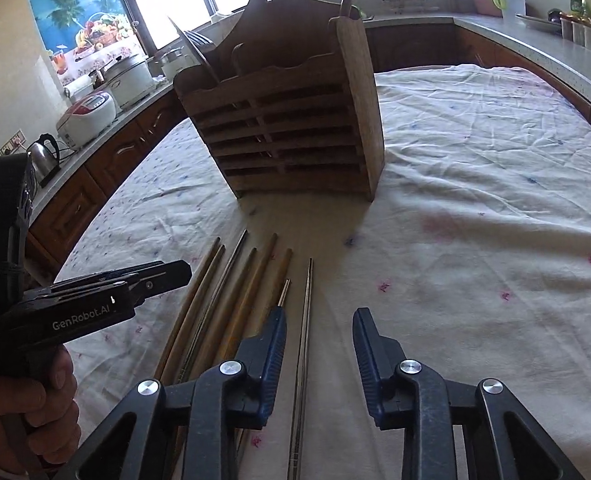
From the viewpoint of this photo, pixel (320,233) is 206 mm away.
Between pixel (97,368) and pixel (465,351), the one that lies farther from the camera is pixel (97,368).
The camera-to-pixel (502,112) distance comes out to 243 mm.
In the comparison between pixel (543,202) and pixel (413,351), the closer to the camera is pixel (413,351).
